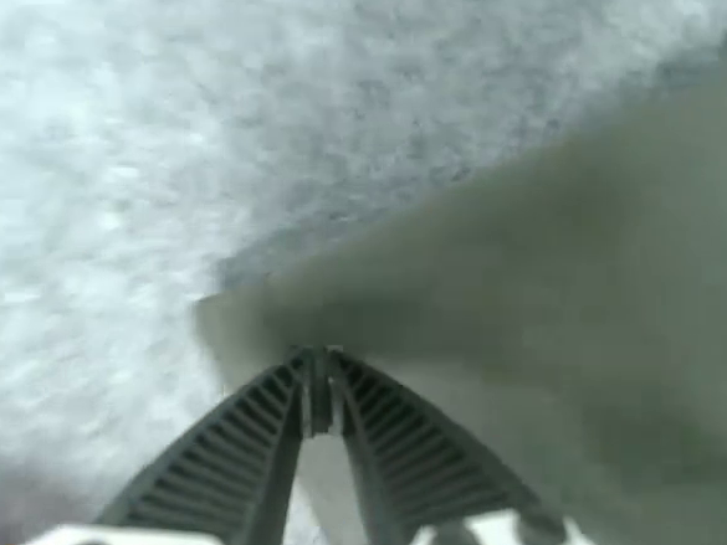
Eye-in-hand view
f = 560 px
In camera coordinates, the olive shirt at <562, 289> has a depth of 12.6 cm.
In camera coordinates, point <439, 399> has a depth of 13.6 cm.
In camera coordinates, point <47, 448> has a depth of 15.8 cm.
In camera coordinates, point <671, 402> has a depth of 12.9 cm.
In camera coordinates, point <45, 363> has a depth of 15.3 cm.
